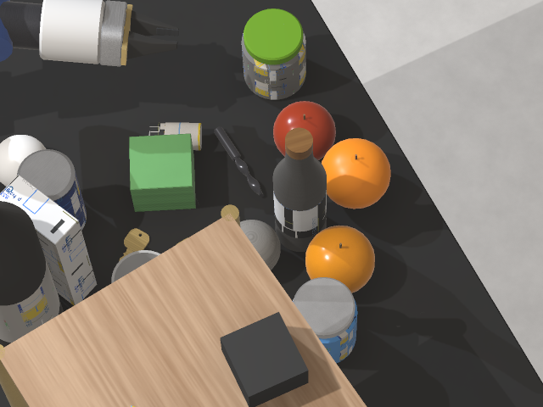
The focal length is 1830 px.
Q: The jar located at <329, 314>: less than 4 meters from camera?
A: Yes.
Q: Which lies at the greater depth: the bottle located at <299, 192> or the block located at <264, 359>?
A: The bottle.
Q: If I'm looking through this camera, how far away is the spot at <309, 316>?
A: 2.0 meters.
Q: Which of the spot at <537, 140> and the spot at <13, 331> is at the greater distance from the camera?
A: The spot at <537, 140>.
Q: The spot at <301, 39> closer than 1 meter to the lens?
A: No.
